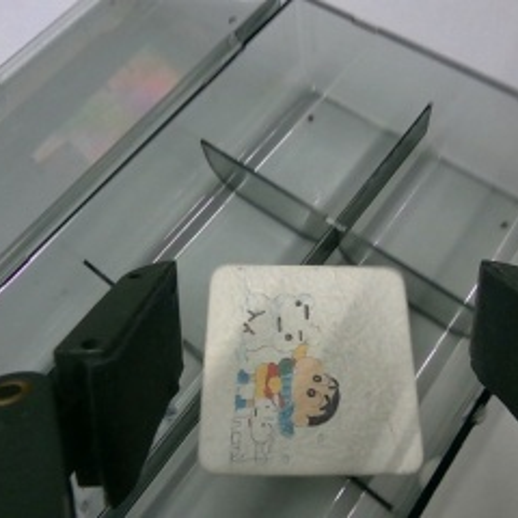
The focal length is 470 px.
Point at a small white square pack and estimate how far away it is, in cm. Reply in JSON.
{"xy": [309, 411], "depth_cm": 11.9}
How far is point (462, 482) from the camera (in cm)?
14.6
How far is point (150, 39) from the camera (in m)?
0.236
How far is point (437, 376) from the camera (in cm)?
15.9
